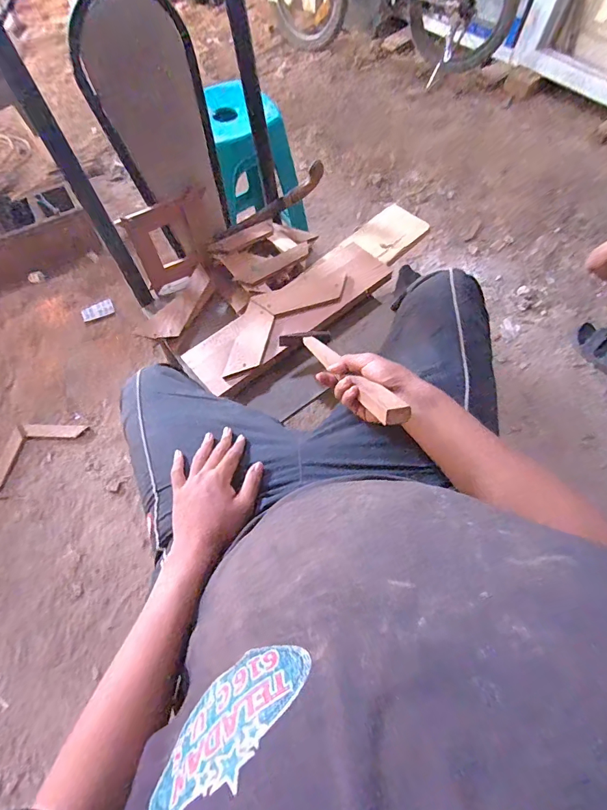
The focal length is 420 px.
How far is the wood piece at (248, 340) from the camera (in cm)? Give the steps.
Opposite edges: (252, 301), (226, 378)
Real span ≈ 14.5 cm
Apparent span = √((252 − 226)² + (378 − 301)²) = 81 px
Depth = focal length × real span / apparent span = 420 × 14.5 / 81 = 75.2 cm
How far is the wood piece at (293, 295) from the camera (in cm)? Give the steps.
Opposite edges: (252, 301), (345, 277)
Real span ≈ 18.2 cm
Apparent span = √((345 − 252)² + (301 − 277)²) = 96 px
Depth = focal length × real span / apparent span = 420 × 18.2 / 96 = 79.6 cm
